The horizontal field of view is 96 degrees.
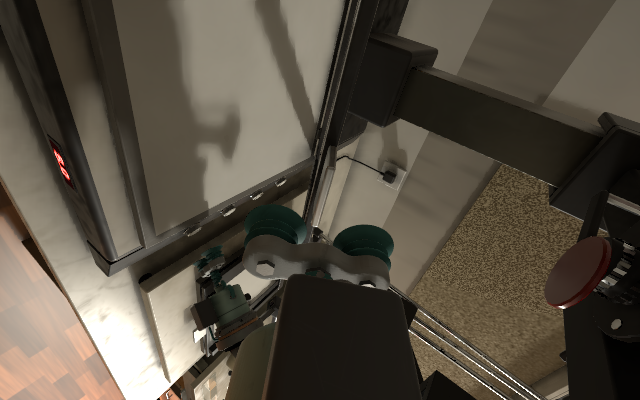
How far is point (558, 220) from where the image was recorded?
2.560 feet

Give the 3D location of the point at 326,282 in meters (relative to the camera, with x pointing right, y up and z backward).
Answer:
(0.002, -0.021, -0.074)

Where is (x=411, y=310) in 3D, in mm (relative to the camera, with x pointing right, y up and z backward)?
(256, -309, -802)

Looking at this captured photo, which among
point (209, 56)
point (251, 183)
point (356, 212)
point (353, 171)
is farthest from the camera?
point (356, 212)

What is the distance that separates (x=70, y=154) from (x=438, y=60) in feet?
2.774

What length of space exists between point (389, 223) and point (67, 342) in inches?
63.33

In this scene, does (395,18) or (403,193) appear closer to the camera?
(395,18)

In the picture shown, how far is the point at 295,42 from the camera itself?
38.9 cm

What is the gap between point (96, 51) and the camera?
0.223 metres

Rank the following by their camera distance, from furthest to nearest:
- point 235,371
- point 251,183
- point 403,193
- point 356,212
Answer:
point 356,212
point 403,193
point 251,183
point 235,371

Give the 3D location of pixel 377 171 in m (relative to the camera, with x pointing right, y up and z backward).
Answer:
(0.203, 0.101, -1.013)

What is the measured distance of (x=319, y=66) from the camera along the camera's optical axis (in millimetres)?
462

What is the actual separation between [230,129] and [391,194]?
2.574ft

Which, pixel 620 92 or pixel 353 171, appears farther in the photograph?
pixel 353 171

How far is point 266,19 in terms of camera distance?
0.330 meters

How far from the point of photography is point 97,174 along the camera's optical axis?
0.279 meters

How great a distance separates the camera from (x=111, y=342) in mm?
514

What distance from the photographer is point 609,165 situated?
15.33 inches

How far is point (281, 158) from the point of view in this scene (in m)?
0.508

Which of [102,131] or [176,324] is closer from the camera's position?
[102,131]

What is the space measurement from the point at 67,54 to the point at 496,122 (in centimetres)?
54.1

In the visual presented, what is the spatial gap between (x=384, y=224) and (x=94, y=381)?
6.260 feet

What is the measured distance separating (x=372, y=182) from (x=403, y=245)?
0.277m
